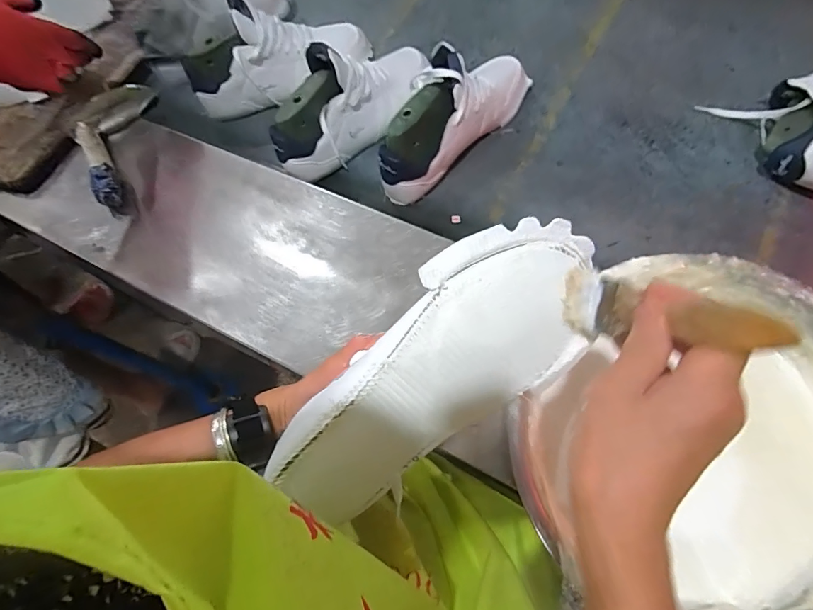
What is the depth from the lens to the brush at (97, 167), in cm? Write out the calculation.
Edges: (80, 120), (118, 215)
True size parallel to the image plane: about 14.7 cm
Size in the image = sqrt((118 - 80)^2 + (215 - 120)^2) = 102 px
Focal length: about 430 px
Depth = focal length * true size / size in the image = 430 * 14.7 / 102 = 62.0 cm
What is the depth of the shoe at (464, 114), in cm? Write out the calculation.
Edges: (492, 58), (404, 206)
True size parallel to the image plane: about 23.3 cm
Size in the image = sqrt((492 - 404)^2 + (206 - 58)^2) = 172 px
Depth = focal length * true size / size in the image = 430 * 23.3 / 172 = 58.2 cm
